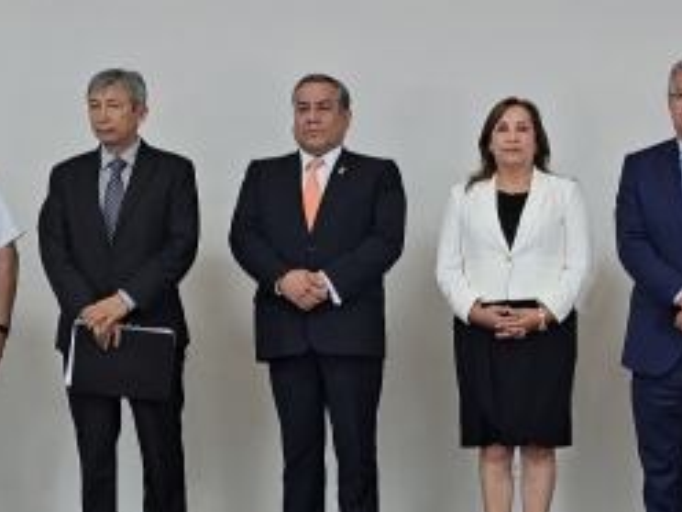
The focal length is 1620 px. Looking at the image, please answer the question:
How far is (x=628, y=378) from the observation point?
6.06 meters

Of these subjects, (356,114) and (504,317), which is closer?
(504,317)

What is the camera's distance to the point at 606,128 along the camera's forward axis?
6.04 m

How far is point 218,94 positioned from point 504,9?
3.75 ft

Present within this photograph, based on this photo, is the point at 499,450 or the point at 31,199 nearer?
the point at 499,450

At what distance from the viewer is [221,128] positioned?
6.27m

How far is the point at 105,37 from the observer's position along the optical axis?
20.7 ft

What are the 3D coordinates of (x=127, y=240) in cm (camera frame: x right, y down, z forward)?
(-68, -5, 533)

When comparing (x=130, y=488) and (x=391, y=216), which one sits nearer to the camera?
(x=391, y=216)

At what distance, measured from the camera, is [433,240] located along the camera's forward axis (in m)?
6.15

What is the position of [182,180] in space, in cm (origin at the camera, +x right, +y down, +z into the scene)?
(-51, -25, 536)

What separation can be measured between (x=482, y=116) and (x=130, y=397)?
1.75m

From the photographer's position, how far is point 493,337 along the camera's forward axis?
16.8ft

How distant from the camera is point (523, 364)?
5106 mm

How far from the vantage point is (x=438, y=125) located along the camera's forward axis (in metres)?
6.15

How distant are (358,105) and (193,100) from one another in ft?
2.08

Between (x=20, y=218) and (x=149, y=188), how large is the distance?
3.84ft

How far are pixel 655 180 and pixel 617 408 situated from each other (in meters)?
1.28

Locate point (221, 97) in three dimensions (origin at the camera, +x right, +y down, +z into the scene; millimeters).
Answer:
(-455, -606, 6270)

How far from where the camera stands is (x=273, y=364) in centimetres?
537

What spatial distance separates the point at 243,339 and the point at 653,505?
1.87 metres
